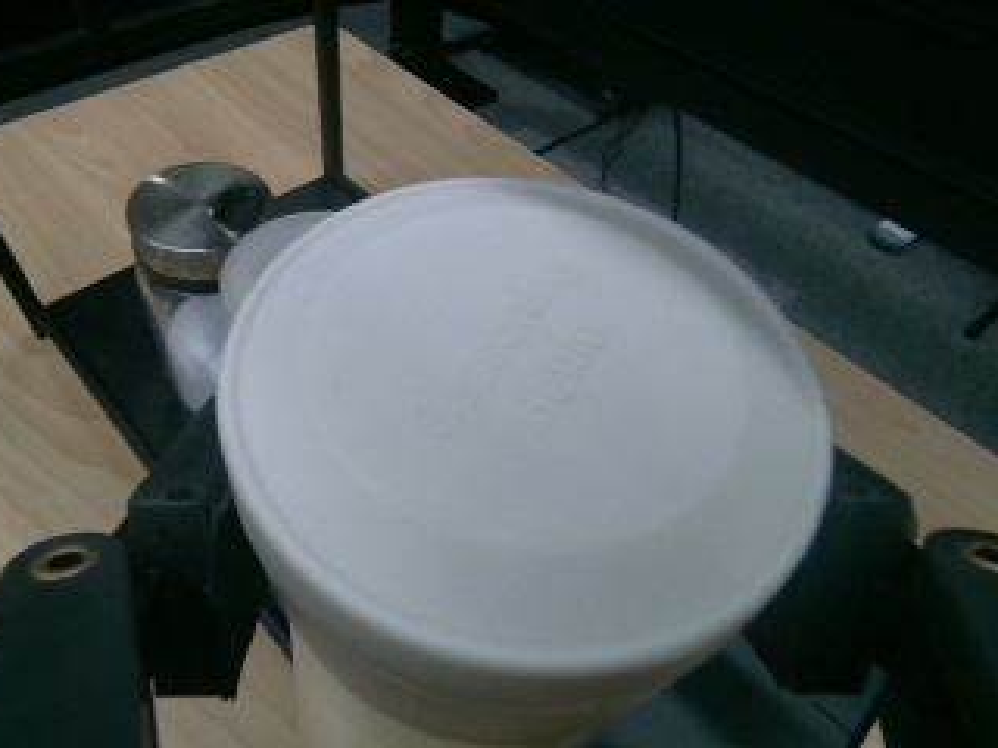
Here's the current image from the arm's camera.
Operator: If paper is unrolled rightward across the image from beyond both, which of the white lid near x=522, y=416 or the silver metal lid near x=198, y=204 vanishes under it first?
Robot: The silver metal lid.
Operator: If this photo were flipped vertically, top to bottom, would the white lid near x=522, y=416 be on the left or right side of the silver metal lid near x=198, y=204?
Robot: Right.
